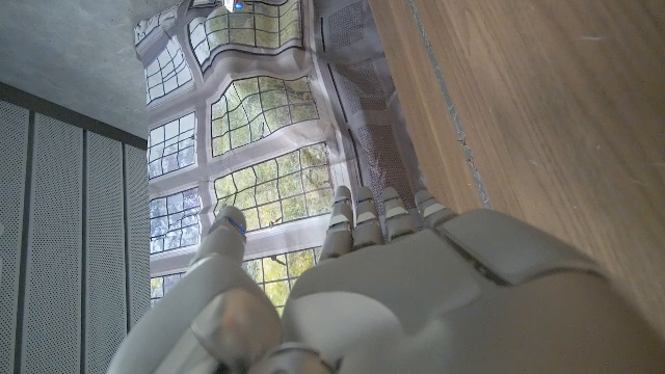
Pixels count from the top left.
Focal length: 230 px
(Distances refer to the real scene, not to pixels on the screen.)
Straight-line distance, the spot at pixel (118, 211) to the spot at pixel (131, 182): 0.19m.
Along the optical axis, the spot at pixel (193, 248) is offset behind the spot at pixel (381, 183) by 0.11m.
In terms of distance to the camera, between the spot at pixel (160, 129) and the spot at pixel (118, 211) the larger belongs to the spot at pixel (118, 211).
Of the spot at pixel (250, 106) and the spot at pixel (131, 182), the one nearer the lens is the spot at pixel (250, 106).
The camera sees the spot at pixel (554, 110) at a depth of 0.16m.
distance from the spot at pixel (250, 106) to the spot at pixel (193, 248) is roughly 0.39m
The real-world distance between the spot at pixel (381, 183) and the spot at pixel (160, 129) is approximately 0.74m.
